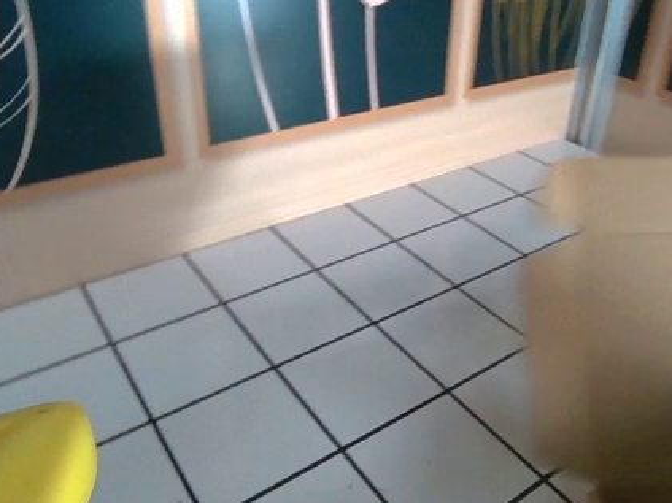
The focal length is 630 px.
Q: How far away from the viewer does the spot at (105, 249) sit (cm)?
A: Around 61.8cm.
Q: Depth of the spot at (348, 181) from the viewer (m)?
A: The camera is 0.743m from the spot at (348, 181).
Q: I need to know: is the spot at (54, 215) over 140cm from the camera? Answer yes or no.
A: no
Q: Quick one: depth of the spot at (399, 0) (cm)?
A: It's roughly 66.2cm from the lens.
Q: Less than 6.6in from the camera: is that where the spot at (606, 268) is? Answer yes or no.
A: no
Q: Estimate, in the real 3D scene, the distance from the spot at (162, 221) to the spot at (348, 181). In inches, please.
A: Approximately 8.7in.
